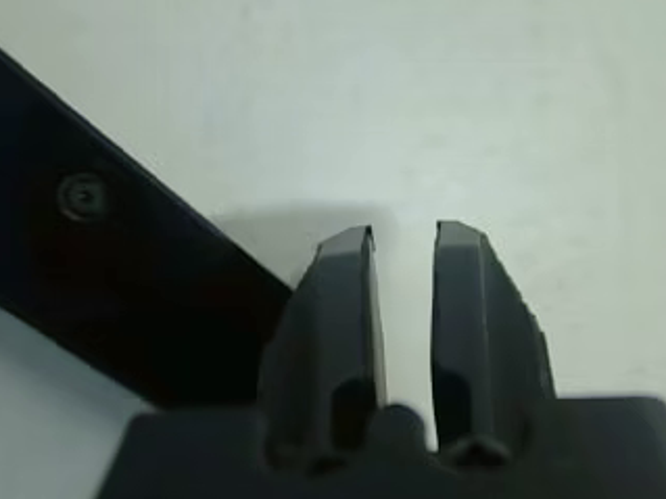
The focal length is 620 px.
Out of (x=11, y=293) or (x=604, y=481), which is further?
(x=11, y=293)

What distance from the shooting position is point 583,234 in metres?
0.145

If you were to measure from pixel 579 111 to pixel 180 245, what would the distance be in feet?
0.312

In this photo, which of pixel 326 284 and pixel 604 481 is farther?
pixel 326 284

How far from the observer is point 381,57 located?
4.85 inches

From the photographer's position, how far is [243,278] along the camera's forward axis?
0.350ft

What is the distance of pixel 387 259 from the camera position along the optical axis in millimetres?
128

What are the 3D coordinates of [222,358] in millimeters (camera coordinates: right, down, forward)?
(-19, 19, 108)

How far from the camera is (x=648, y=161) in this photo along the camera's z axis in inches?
5.87

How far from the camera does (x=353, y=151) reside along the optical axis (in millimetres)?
123

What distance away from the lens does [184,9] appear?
0.111 meters

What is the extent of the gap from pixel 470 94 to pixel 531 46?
0.019 meters

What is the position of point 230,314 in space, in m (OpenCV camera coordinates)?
(-0.017, 0.011, 0.107)

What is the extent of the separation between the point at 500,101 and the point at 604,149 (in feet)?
0.106

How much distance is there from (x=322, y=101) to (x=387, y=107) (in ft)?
0.044

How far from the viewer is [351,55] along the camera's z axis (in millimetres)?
121

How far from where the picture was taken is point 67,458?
112 mm

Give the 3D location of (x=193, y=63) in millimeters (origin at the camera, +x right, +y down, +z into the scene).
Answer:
(-24, -32, 112)

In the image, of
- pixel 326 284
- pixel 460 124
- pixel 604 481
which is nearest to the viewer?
pixel 604 481

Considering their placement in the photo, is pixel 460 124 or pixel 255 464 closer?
pixel 255 464

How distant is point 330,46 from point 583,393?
0.335ft

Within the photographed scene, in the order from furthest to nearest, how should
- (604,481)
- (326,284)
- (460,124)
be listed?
(460,124)
(326,284)
(604,481)
